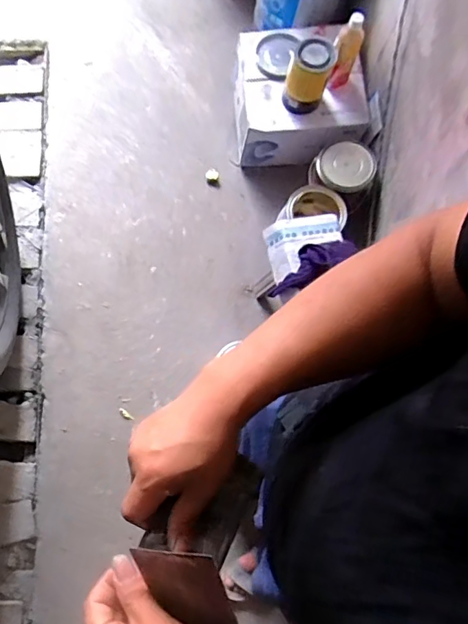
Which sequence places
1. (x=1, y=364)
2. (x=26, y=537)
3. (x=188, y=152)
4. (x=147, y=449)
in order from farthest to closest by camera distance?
(x=188, y=152)
(x=26, y=537)
(x=1, y=364)
(x=147, y=449)

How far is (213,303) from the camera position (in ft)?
4.891

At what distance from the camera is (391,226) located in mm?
1366

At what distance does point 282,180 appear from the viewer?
1.702 metres

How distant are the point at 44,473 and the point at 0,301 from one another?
1.567ft

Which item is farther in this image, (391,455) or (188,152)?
(188,152)

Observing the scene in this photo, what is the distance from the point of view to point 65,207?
60.25 inches

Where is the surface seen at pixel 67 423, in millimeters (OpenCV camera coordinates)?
(-464, 311, 1254)

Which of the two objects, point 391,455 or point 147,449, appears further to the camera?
point 147,449

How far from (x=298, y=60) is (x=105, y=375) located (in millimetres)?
988

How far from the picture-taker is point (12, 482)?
4.042 ft

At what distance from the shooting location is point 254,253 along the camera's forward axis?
158.5 cm

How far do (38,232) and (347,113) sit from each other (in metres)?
0.984

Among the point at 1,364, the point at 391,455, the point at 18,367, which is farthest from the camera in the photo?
the point at 18,367

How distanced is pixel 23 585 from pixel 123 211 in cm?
114.3

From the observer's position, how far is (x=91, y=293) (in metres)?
1.436

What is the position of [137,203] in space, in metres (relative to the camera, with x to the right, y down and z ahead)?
(-0.321, -0.336, 1.578)

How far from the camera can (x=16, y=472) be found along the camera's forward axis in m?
1.247

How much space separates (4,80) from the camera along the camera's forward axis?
168.6 cm

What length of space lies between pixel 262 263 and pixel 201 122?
1.897ft

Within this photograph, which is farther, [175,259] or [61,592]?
[175,259]

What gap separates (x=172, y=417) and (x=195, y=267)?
3.831 feet

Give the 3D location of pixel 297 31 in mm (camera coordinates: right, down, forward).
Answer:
(171, -866, 1738)
